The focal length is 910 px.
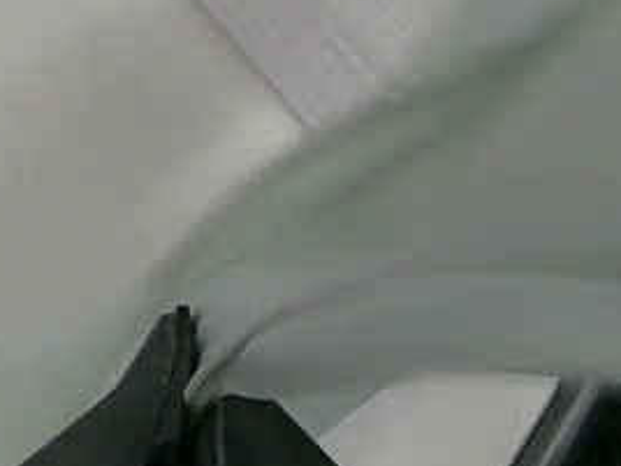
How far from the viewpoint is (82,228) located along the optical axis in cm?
39.3

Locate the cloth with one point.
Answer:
[617,130]

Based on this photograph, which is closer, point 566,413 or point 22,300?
point 22,300

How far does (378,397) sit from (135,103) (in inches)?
7.31

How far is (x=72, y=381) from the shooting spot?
1.193 ft

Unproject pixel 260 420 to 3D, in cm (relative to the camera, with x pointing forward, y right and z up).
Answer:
(9.8, -0.5, -2.0)

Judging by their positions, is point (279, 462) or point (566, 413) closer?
point (279, 462)

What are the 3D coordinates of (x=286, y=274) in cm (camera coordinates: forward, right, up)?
(14.4, -0.4, -0.7)

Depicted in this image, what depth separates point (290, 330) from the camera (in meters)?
0.13

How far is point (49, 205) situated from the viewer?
38.8cm

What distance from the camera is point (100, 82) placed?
0.43 metres

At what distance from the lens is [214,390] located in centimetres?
10.8

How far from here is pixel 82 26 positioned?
436 millimetres

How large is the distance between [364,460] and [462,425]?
0.218ft

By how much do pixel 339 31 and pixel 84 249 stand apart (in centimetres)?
14.9

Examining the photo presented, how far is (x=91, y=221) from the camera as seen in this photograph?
0.40 meters

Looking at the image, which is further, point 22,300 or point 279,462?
point 22,300

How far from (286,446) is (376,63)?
33.1cm
